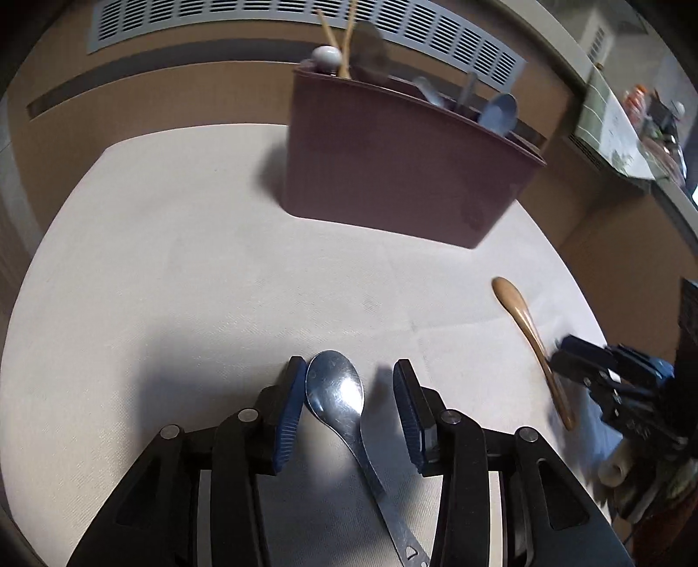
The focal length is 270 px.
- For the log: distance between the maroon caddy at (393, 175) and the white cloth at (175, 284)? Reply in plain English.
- About 15.0 centimetres, straight-line.
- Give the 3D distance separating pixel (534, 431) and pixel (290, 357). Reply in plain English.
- 10.4 centimetres or so.
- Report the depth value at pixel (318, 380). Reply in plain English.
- Around 11.7 centimetres.
